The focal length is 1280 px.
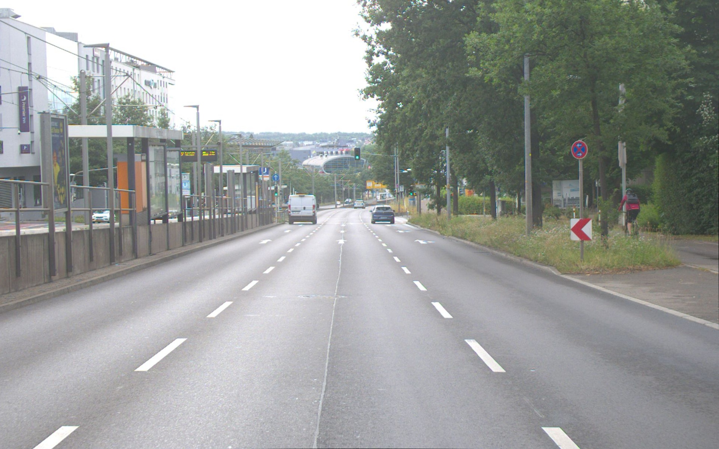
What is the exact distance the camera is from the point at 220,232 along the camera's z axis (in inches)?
2008

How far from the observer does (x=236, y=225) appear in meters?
58.0

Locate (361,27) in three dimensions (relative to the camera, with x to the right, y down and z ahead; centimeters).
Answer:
(13, -633, 4240)

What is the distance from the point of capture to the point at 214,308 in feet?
63.9

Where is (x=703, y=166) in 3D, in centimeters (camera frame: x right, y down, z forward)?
(1184, -183, 4392)

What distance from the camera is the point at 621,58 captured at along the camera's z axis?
97.3 feet

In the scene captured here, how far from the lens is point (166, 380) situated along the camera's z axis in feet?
37.2

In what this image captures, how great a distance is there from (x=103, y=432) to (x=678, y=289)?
16.7 m

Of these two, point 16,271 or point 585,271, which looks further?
point 585,271

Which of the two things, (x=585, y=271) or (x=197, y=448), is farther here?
(x=585, y=271)

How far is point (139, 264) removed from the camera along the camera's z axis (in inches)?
1191

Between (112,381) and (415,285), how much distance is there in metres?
14.4

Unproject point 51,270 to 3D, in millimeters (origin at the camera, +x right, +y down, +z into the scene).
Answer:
(-5523, 906, 23206)

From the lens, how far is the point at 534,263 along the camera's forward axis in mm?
33097

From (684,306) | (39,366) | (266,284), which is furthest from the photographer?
(266,284)

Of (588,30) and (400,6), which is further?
(400,6)

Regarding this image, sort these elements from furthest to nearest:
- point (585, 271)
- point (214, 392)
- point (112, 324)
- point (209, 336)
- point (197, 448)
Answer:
point (585, 271)
point (112, 324)
point (209, 336)
point (214, 392)
point (197, 448)

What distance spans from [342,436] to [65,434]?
1857mm

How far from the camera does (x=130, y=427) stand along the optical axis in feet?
29.3

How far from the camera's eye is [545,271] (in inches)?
1162

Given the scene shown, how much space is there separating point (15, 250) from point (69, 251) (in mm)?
3746

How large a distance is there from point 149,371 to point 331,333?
4152mm

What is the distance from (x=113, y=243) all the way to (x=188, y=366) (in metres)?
17.1
